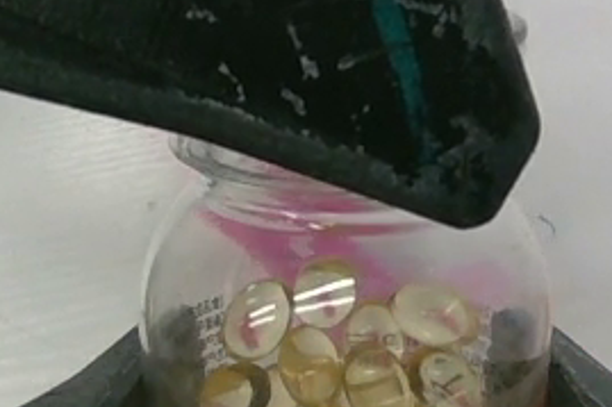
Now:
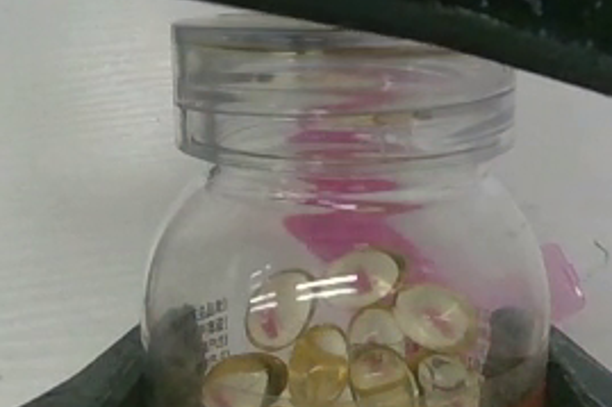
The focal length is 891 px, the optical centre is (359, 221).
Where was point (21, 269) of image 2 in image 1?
out of view
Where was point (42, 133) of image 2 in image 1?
out of view
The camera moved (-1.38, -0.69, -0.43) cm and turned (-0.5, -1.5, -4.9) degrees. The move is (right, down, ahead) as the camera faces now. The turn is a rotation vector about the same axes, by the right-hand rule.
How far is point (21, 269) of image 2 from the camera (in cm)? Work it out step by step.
Match in image 1: out of view, so can't triangulate
Depth ~ 33.3 cm
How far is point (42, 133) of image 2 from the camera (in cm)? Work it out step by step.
Match in image 1: out of view, so can't triangulate
Depth ~ 34.1 cm
